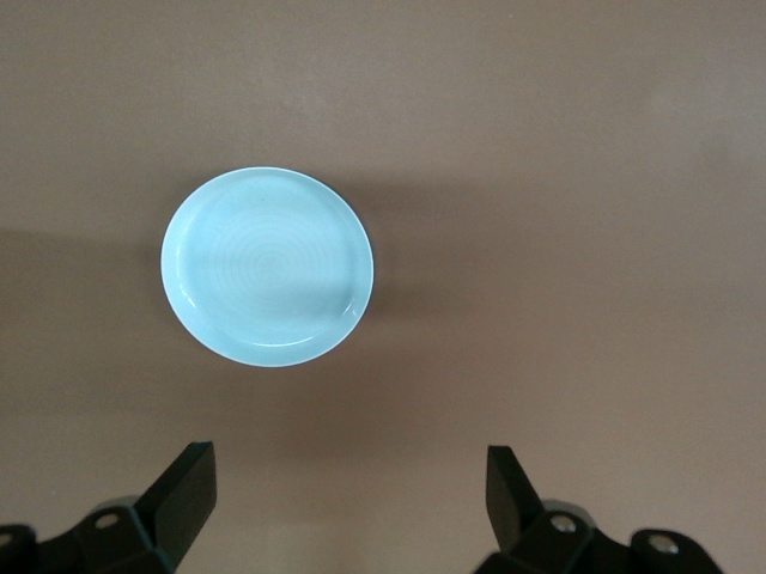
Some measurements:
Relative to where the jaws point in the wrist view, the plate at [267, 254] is six centimetres up.
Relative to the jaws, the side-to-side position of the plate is nine centimetres left.
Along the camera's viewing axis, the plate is forty-two centimetres out.
